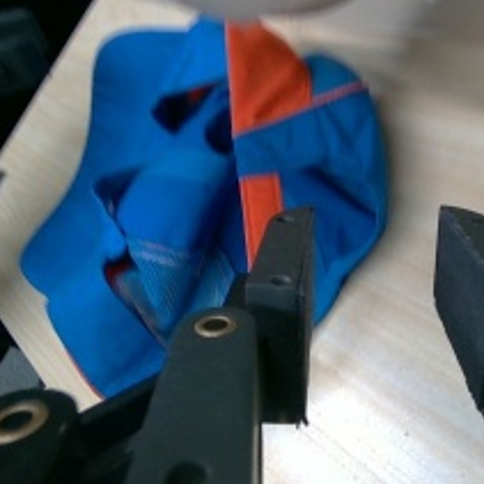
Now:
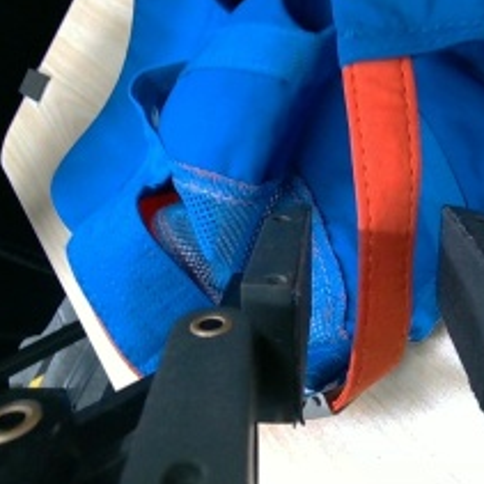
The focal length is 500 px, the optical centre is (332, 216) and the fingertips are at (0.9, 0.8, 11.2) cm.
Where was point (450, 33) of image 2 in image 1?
[300, 160]
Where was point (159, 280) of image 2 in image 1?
[118, 325]
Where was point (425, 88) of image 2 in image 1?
[286, 191]
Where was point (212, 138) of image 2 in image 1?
[159, 221]
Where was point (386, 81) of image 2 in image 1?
[264, 187]
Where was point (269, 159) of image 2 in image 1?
[198, 235]
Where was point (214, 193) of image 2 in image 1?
[160, 260]
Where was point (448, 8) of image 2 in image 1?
[298, 146]
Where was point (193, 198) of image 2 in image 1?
[145, 263]
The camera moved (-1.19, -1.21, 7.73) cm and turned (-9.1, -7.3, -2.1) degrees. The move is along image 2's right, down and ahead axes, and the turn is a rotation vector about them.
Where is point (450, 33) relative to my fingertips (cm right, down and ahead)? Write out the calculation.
In image 1: (300, 160)
Lens distortion: small
Without the rotation = (300, 160) rotated by (9.1, 7.3, 2.1) degrees = (368, 77)
Shift in x = 368 − 450 = -82 px
Pixels from centre = 368 − 332 = 36 px
Depth = (focal length × move right − pixels from centre × move ahead) / shift = (500 × (-1.19) − 36 × 7.73) / (-82) = (-595 − 278.28) / (-82) = -873.28 / (-82) = 10.6 cm
Right of the camera = (x − centre x) × depth / focal length = (450 − 332) × 10.6 / 500 = 2.5 cm
Down from the camera = (y − centre y) × depth / focal length = (33 − 216) × 10.6 / 500 = -3.9 cm
From the fingertips = (right, down, depth) − fingertips = (2.5, -3.9, 10.6) − (0.9, 0.8, 11.2) = (1.6, -4.7, -0.6) cm
Would closing now pinch that exact spot? no
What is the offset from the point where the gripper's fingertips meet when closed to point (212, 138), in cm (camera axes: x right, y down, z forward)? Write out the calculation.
In image 1: (159, 221)
Lens distortion: small
Without the rotation = (159, 221) rotated by (9.1, 7.3, 2.1) degrees = (228, 137)
Shift in x = 228 − 212 = 16 px
Pixels from centre = 228 − 332 = -104 px
Depth = (focal length × move right − pixels from centre × move ahead) / shift = (500 × (-1.19) − (-104) × 7.73) / 16 = (-595 − (-803.92)) / 16 = 208.92 / 16 = 13.1 cm
Right of the camera = (x − centre x) × depth / focal length = (212 − 332) × 13.1 / 500 = -3.1 cm
Down from the camera = (y − centre y) × depth / focal length = (138 − 216) × 13.1 / 500 = -2.0 cm
From the fingertips = (right, down, depth) − fingertips = (-3.1, -2.0, 13.1) − (0.9, 0.8, 11.2) = (-4.0, -2.8, 1.9) cm
Would closing now pinch that exact spot? no
